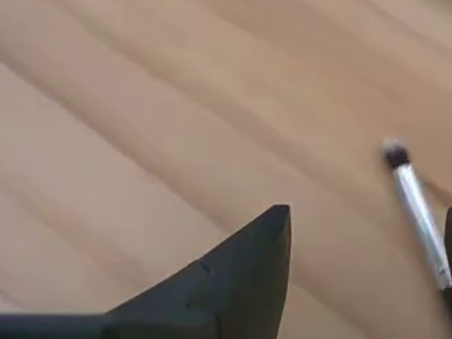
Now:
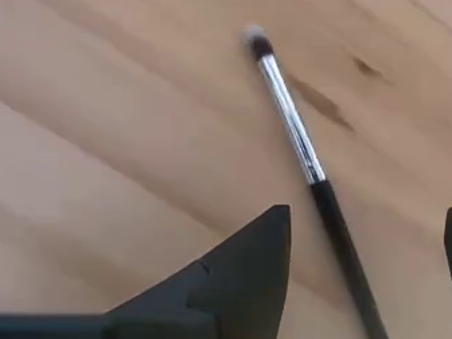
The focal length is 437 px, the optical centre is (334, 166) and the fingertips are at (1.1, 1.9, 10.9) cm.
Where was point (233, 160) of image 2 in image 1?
[370, 261]
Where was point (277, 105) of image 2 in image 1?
[411, 213]
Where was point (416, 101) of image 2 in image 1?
out of view
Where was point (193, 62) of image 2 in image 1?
[338, 171]
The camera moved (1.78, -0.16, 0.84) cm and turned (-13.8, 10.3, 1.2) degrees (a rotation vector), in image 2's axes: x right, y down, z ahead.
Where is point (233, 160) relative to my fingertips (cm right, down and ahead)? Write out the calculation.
Match in image 1: (370, 261)
Lens distortion: small
Without the rotation = (370, 261) rotated by (13.8, -10.3, -1.2) degrees = (292, 154)
Shift in x = 292 - 233 = 59 px
Pixels from centre = 292 - 334 = -42 px
Depth = (focal length · move right - pixels from centre · move ahead) / shift = (437 · 1.78 - (-42) · 0.84) / 59 = (777.86 - (-35.28)) / 59 = 813.14 / 59 = 13.8 cm
Right of the camera = (x - centre x) · depth / focal length = (233 - 334) · 13.8 / 437 = -3.2 cm
Down from the camera = (y - centre y) · depth / focal length = (160 - 166) · 13.8 / 437 = -0.2 cm
Offset = (right, down, depth) - fingertips = (-3.2, -0.2, 13.8) - (1.1, 1.9, 10.9) = (-4.3, -2.1, 2.9) cm
Between the fingers? no
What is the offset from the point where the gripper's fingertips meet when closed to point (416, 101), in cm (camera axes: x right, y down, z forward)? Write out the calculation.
Match in image 1: out of view, so can't triangulate
Estimated depth ≈ 14.7 cm
Right of the camera = (x - centre x) · depth / focal length = (416 - 334) · 14.7 / 437 = 2.8 cm
Down from the camera = (y - centre y) · depth / focal length = (101 - 166) · 14.7 / 437 = -2.2 cm
Offset = (right, down, depth) - fingertips = (2.8, -2.2, 14.7) - (1.1, 1.9, 10.9) = (1.7, -4.1, 3.8) cm
Between the fingers? no
